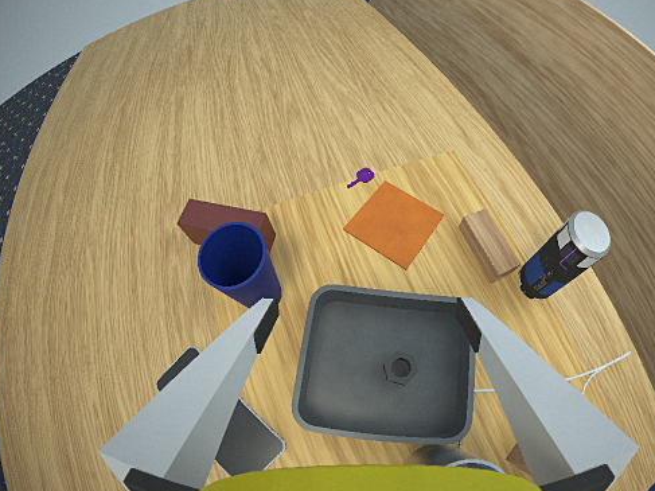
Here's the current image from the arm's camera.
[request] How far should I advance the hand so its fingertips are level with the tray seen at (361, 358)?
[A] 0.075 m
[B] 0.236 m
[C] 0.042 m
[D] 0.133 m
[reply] D
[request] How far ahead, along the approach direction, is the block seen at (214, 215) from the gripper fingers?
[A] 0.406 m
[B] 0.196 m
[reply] B
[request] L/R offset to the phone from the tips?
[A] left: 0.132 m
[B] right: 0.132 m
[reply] A
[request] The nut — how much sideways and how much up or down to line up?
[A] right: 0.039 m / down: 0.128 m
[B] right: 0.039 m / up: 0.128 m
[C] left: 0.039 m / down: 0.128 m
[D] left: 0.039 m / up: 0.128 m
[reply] A
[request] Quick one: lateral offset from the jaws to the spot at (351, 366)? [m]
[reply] left: 0.018 m
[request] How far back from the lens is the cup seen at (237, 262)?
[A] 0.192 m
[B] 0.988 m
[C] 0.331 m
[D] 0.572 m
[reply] C
